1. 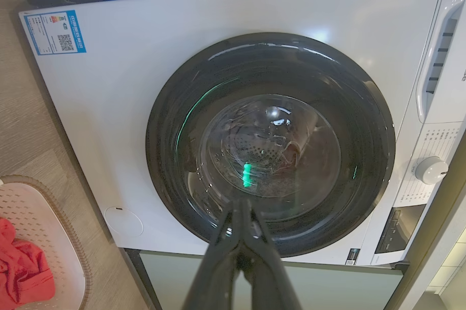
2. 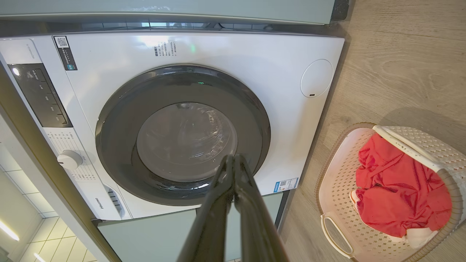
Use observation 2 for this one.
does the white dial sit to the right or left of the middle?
Left.
